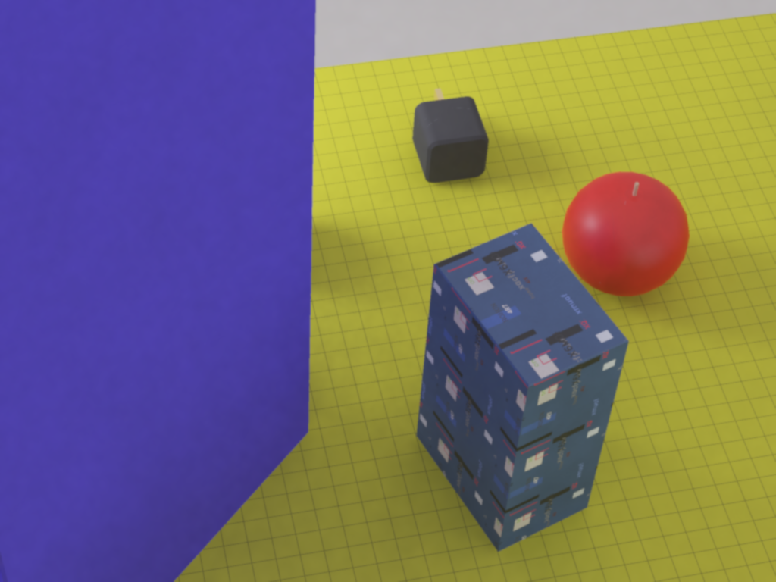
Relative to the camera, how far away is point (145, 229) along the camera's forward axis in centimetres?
75.9

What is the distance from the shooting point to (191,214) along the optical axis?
2.589 ft

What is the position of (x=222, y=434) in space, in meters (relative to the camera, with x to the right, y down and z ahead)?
(-0.090, 0.078, 0.945)

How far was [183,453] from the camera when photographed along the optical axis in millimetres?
913

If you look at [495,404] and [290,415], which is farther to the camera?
[290,415]

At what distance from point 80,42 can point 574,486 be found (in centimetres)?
46.5

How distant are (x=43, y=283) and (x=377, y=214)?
0.486 meters

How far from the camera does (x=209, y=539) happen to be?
3.295 ft

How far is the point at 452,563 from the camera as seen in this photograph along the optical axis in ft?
3.296

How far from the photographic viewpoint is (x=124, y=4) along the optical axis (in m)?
0.660

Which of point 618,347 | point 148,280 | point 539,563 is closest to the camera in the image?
point 148,280

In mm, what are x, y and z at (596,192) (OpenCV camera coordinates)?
(132, -63, 1101)

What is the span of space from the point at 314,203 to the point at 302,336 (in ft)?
0.717

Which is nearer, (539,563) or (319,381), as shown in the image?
(539,563)

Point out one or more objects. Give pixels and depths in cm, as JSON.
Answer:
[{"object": "box", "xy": [517, 383], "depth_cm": 89.5}]

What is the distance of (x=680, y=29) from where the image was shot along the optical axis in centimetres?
130.5

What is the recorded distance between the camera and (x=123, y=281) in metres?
0.765

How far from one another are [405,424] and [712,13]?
5.682 ft
